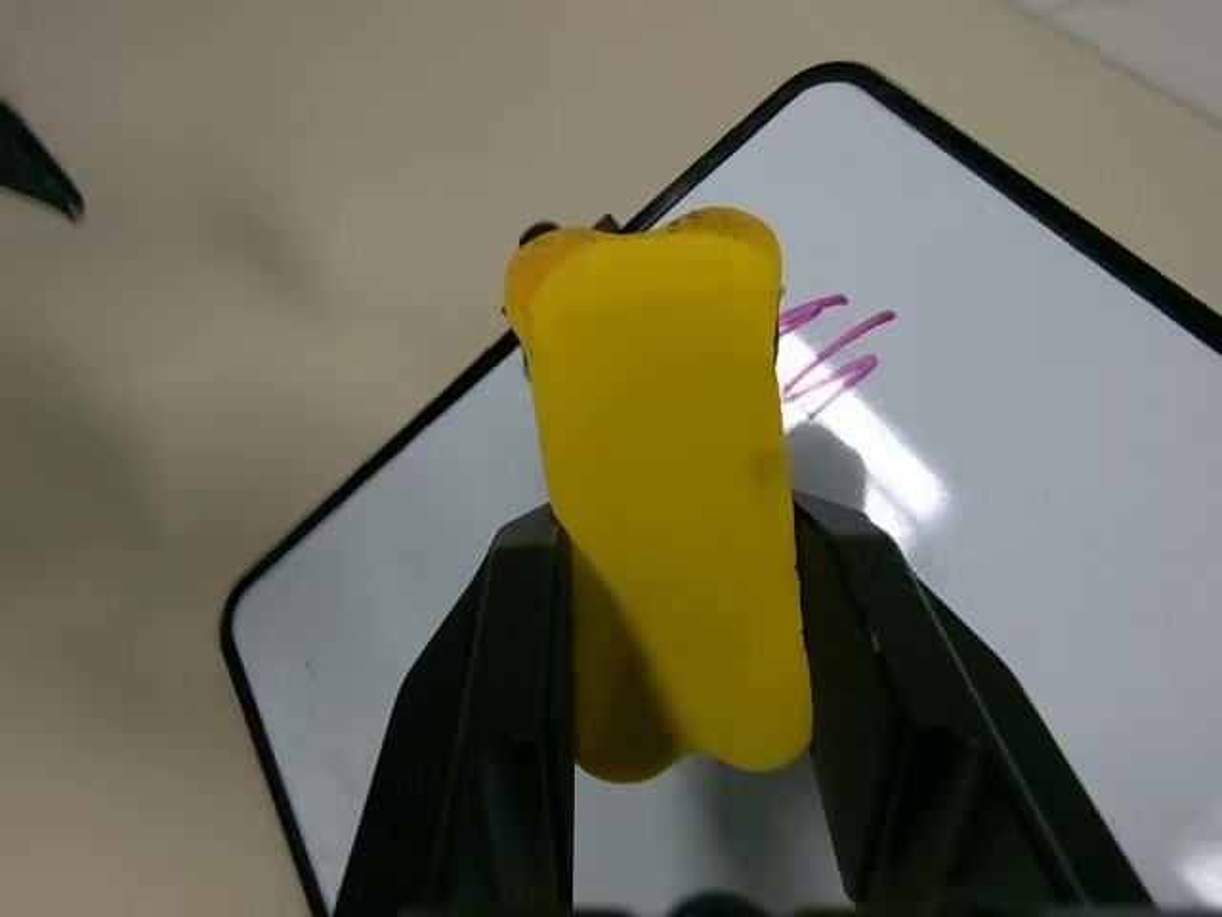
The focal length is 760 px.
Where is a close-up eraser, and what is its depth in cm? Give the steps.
Location: (669, 516)
Edges: (638, 234), (685, 757)
Size in pixels = √((685 - 638)² + (757 - 234)²) = 525 px
True size ≈ 6.0 cm
Depth = focal length × true size / size in pixels = 760 × 6.0 / 525 = 8.7 cm
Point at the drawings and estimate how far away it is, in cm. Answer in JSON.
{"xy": [831, 356], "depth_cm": 14.4}
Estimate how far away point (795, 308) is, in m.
0.150
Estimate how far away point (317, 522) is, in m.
0.184
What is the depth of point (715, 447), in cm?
8.3
